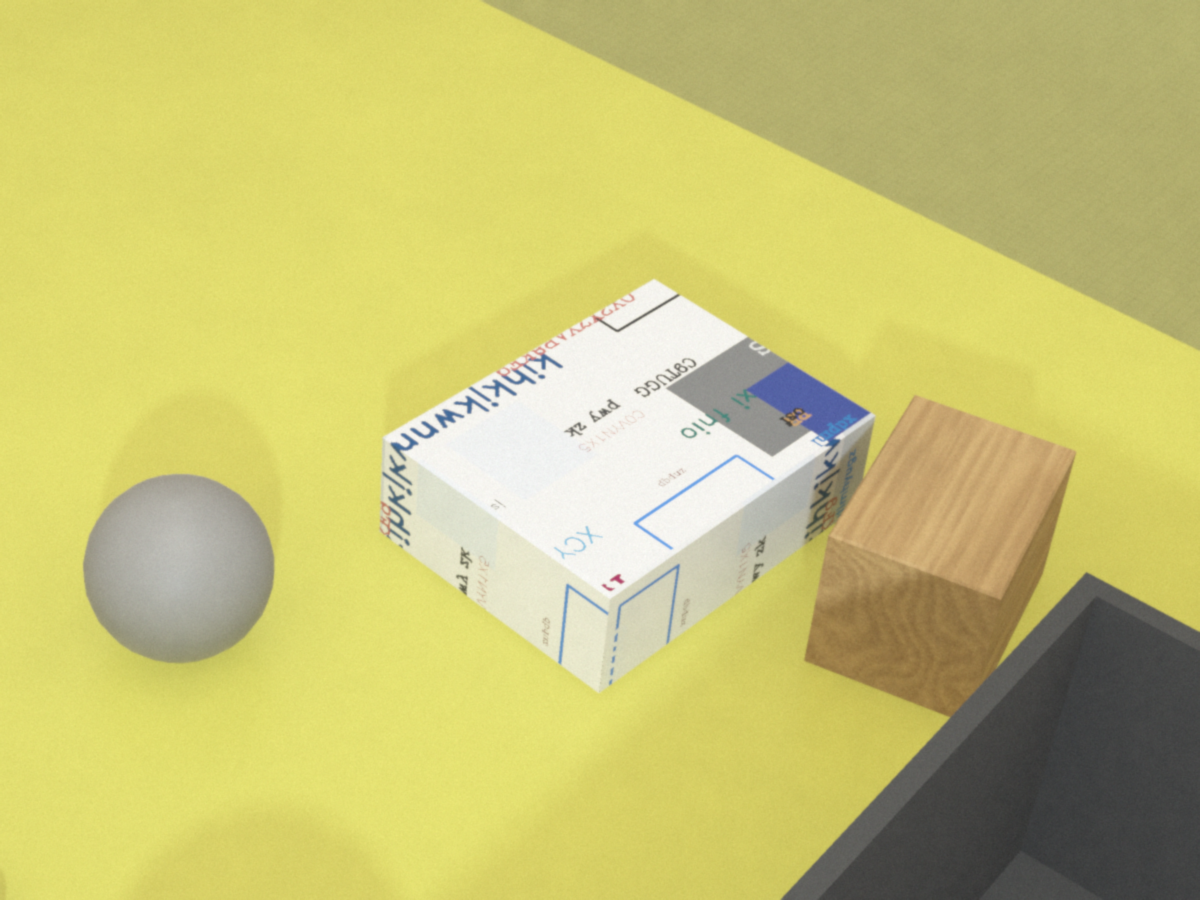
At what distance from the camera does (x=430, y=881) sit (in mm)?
479

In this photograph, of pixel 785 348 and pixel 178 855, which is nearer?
pixel 178 855

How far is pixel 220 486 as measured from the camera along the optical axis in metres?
0.51

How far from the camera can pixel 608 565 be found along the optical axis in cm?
50.9

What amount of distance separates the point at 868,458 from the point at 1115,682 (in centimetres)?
14.4

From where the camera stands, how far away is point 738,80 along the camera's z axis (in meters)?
2.07

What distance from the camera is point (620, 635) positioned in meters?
0.52

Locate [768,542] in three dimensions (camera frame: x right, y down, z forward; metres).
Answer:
(0.038, 0.021, 0.547)

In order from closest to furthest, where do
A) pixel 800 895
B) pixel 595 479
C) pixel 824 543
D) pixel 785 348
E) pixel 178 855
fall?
pixel 800 895 < pixel 178 855 < pixel 595 479 < pixel 824 543 < pixel 785 348

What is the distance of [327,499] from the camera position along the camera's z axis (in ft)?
1.84

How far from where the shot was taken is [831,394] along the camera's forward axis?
22.01 inches

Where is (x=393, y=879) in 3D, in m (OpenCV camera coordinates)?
(-0.041, 0.085, 0.479)

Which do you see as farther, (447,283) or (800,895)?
(447,283)

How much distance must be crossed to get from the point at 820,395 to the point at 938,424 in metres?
0.03

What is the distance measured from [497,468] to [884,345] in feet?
0.45

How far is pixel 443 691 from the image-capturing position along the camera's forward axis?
51.9 centimetres

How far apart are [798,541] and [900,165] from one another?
1.47 m
